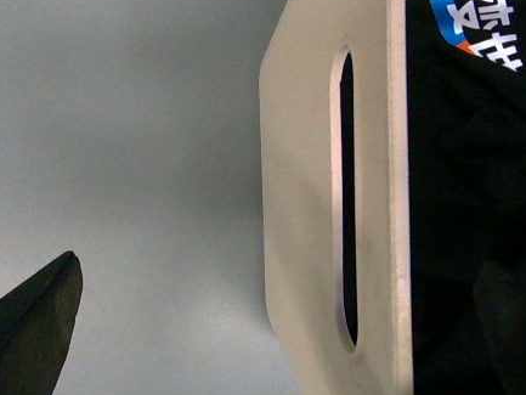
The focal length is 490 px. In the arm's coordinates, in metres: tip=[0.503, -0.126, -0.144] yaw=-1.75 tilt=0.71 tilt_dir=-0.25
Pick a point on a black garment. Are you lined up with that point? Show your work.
Black garment: at (515, 133)
Going straight down, the gripper lands at: (216, 277)
Offset right in the picture ≈ 0.165 m
Offset up in the picture ≈ 0.084 m
Picture right, in the arm's axes = (cos(yaw), sin(yaw)) = (cos(-1.75), sin(-1.75)) = (-0.178, -0.984)
Picture up, in the arm's axes = (-sin(yaw), cos(yaw)) = (0.984, -0.178)
Move = offset right * picture right + offset up * picture up = 0.165 * (-0.178, -0.984) + 0.084 * (0.984, -0.178) = (0.053, -0.177) m
Goal = tip + move = (0.503, -0.126) + (0.053, -0.177) = (0.556, -0.303) m
Length of the move = sqrt(0.053^2 + (-0.177)^2) = 0.185 m
Lined up (within 0.02 m)? 0.185 >= 0.02, so no
